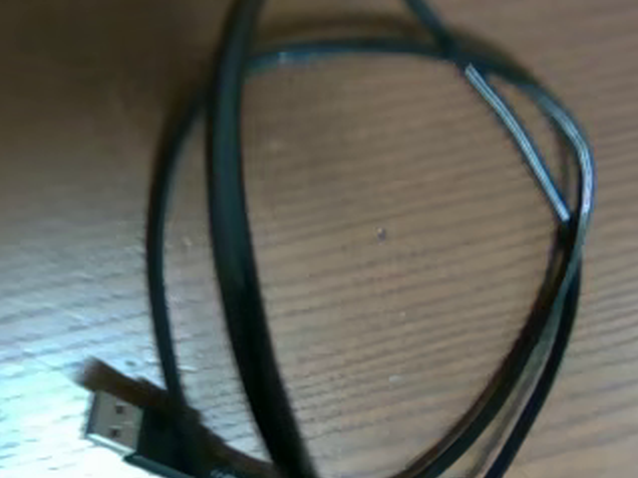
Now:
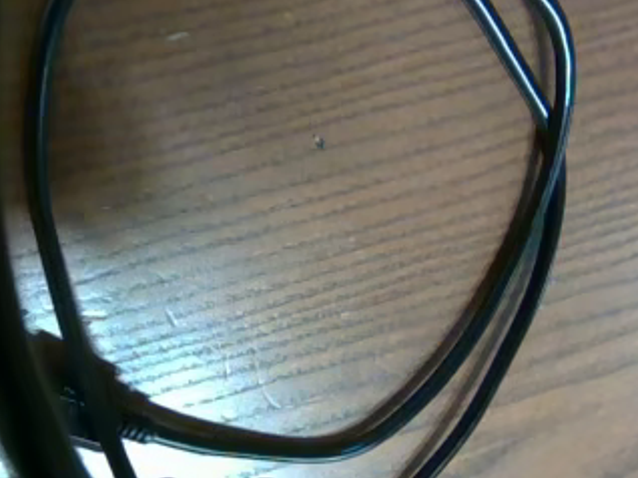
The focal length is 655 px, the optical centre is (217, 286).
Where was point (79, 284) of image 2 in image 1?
[177, 342]
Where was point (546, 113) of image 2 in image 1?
[567, 217]
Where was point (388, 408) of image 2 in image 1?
[423, 461]
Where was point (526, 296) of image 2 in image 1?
[546, 368]
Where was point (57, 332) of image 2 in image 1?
[158, 381]
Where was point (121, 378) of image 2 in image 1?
[204, 424]
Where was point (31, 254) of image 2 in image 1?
[143, 314]
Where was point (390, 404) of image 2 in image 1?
[425, 458]
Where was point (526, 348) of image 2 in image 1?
[544, 414]
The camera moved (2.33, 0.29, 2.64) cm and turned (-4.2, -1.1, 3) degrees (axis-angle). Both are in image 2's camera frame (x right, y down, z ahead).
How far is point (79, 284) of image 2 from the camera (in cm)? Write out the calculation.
In image 1: (177, 342)
Lens distortion: small
With the camera's turn undone = (177, 342) rotated by (4.2, 1.1, -3) degrees = (191, 296)
Shift in x = 191 - 79 = 112 px
Pixels from centre = 191 - 217 = -26 px
Depth = (focal length * move right - pixels from centre * move ahead) / shift = (655 * 2.33 - (-26) * 2.64) / 112 = (1526.15 - (-68.64)) / 112 = 1594.79 / 112 = 14.2 cm
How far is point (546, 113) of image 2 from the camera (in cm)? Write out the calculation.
In image 1: (567, 217)
Lens distortion: small
With the camera's turn undone = (567, 217) rotated by (4.2, 1.1, -3) degrees = (582, 148)
Shift in x = 582 - 546 = 36 px
Pixels from centre = 582 - 217 = 365 px
Depth = (focal length * move right - pixels from centre * move ahead) / shift = (655 * 2.33 - 365 * 2.64) / 36 = (1526.15 - 963.6) / 36 = 562.55 / 36 = 15.6 cm
